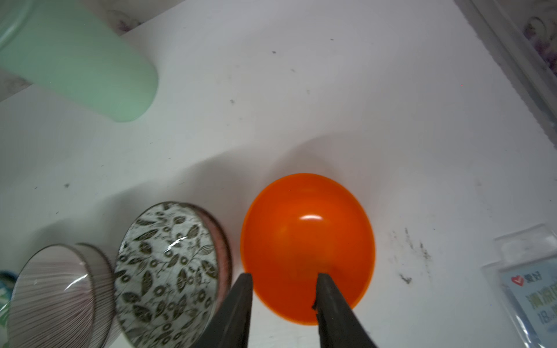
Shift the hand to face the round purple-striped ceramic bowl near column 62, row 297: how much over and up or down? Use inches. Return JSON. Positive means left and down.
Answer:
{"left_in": 9.6, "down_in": 4.9}
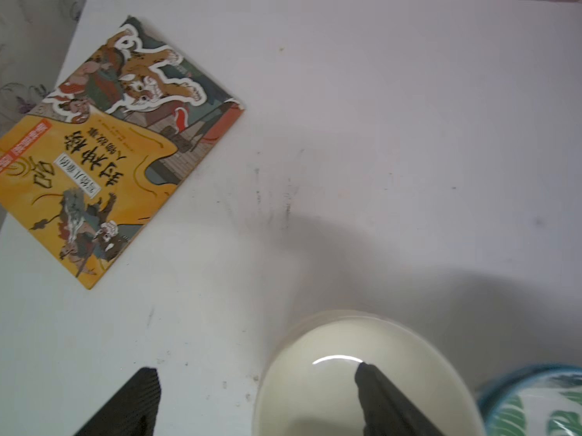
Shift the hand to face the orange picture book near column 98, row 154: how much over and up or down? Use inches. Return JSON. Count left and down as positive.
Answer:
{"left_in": 6.5, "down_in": -1.2}
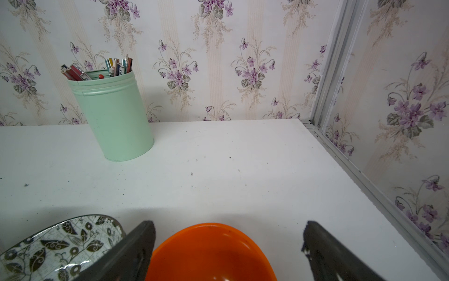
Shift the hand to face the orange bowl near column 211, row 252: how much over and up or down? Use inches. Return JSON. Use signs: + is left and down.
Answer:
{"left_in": 0.6, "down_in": 3.0}
